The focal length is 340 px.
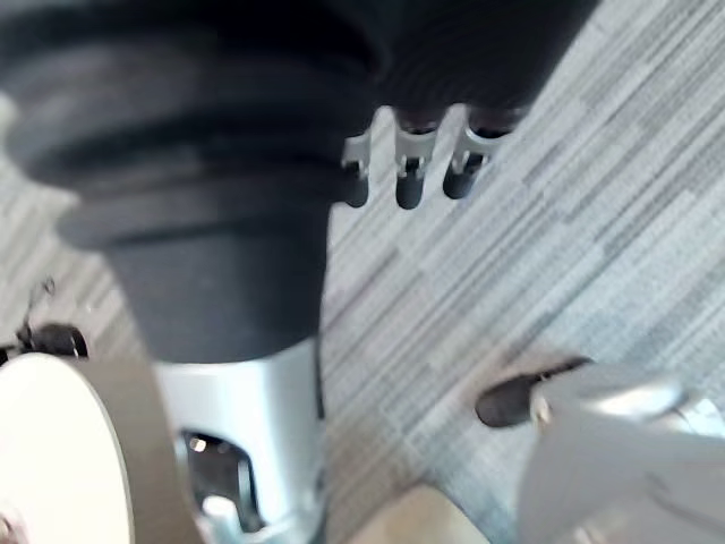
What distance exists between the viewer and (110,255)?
2.06 inches

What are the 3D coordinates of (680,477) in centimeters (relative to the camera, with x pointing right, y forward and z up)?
(17.7, 17.9, -10.4)

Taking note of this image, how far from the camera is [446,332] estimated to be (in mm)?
575

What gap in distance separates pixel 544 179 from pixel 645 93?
19.1 cm

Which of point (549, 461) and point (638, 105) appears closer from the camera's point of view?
point (549, 461)

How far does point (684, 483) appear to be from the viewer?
0.175m

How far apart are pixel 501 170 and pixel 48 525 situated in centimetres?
98.3

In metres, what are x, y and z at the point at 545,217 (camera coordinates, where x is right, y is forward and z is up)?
(0.308, 0.546, 0.108)

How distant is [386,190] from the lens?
67.8cm

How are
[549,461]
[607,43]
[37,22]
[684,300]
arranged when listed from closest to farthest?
[37,22], [549,461], [684,300], [607,43]

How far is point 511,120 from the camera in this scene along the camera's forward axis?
104mm

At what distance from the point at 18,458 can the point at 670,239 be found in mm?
1174

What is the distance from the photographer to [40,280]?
120.4 centimetres

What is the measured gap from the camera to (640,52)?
534 mm

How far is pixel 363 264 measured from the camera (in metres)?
0.668

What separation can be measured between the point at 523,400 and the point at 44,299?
148.3 cm

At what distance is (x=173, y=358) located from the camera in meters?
0.062

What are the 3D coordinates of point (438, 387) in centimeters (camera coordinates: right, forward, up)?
(14.2, 56.4, -16.9)

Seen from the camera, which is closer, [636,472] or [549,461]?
[636,472]

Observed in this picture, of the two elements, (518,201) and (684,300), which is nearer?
(684,300)

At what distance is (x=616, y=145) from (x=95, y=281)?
1.345m

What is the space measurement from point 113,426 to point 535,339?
25.85 inches

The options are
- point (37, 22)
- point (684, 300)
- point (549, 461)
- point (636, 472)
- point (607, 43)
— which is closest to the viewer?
point (37, 22)
